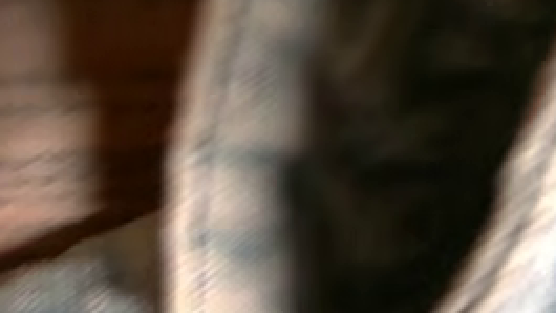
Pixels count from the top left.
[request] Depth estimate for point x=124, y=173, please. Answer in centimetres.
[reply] 10.0
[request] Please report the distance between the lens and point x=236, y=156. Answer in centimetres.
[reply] 10.6
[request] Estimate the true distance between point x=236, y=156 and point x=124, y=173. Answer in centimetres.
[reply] 1.7
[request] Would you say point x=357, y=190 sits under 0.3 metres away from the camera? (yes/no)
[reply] Yes
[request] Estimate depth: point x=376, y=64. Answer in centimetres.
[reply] 11.3
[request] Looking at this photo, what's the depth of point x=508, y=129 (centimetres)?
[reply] 11.8
